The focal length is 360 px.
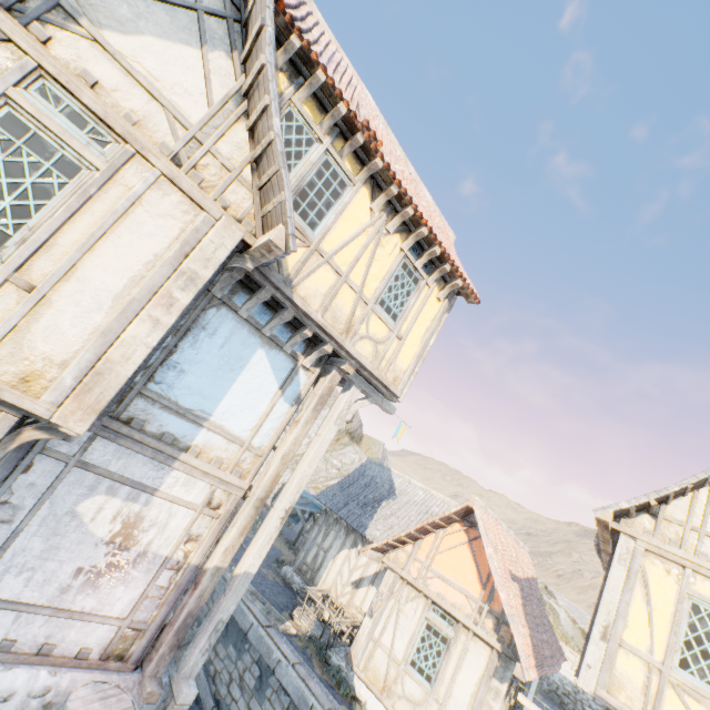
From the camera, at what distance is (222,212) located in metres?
4.69

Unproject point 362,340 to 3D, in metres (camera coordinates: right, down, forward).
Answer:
(0.14, -0.29, 6.85)

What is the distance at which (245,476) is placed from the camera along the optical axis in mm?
6281

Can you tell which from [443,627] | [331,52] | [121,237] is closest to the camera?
[121,237]

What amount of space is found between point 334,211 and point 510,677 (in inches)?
458

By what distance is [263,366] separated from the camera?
247 inches

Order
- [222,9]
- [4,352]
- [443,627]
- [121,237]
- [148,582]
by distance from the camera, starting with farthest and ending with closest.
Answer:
[443,627], [148,582], [222,9], [121,237], [4,352]

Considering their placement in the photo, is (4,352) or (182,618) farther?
(182,618)

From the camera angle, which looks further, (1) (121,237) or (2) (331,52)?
(2) (331,52)

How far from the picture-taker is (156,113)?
4270 mm

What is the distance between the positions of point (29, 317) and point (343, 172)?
494 cm

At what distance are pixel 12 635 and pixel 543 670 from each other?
11.3 m

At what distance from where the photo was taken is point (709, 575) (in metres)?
6.73

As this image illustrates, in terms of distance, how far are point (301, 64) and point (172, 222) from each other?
3.45m

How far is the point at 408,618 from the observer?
10539 mm

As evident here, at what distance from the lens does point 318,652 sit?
1096 cm

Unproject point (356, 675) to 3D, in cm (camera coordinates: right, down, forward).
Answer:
(5, 936, 1038)

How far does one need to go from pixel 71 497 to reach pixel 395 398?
563 centimetres

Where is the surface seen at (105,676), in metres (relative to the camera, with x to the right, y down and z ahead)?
(-3.59, 4.63, 5.12)

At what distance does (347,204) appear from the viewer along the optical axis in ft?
20.6

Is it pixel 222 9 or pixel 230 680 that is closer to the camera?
pixel 222 9

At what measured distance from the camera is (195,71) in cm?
448

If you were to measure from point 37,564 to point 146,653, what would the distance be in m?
2.57
